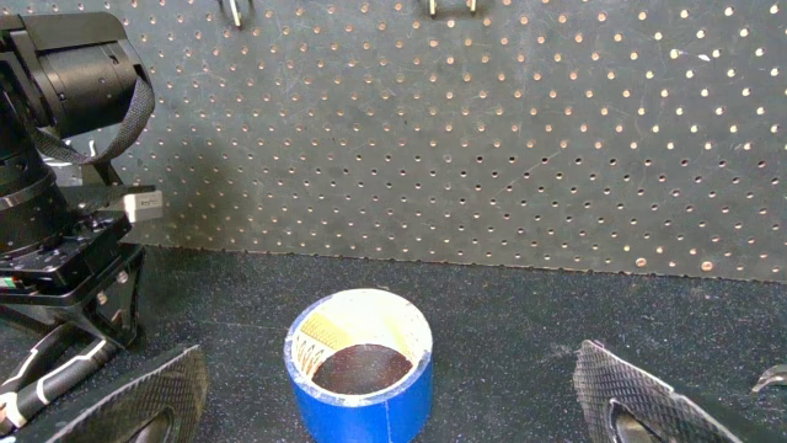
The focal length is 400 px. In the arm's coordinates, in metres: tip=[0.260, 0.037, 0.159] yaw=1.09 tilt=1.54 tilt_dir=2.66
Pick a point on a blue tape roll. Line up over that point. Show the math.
Blue tape roll: pixel (360, 363)
Spot straight below the gripper: below the picture
Error right in the picture: about -0.033 m
Error up in the picture: about 0.130 m
Picture right, in the arm's axes = (cos(yaw), sin(yaw)) = (cos(1.09), sin(1.09)) = (0.462, 0.887)
Picture up, in the arm's axes = (-sin(yaw), cos(yaw)) = (-0.887, 0.462)
Move = error right * picture right + error up * picture up = -0.033 * (0.462, 0.887) + 0.130 * (-0.887, 0.462) = (-0.131, 0.031) m
Target = tip + move = (0.260, 0.037) + (-0.131, 0.031) = (0.129, 0.068) m
Distance to move = sqrt((-0.131)^2 + 0.031^2) = 0.135 m
Already lined up (within 0.02 m)? 0.135 >= 0.02, so no
